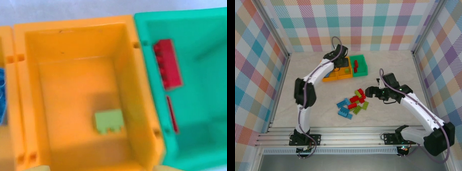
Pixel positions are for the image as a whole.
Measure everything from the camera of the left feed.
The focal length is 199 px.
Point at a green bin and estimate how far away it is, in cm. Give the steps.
Pixel: (193, 14)
Edge pixels: (189, 10), (219, 165)
Apparent size = sqrt((219 - 189)^2 + (165 - 10)^2) = 158 px
Physical size: about 17.9 cm
Depth = focal length * physical size / apparent size = 199 * 17.9 / 158 = 22.5 cm
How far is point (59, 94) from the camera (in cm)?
25.4
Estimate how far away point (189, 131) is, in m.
0.27
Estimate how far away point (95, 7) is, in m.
0.29
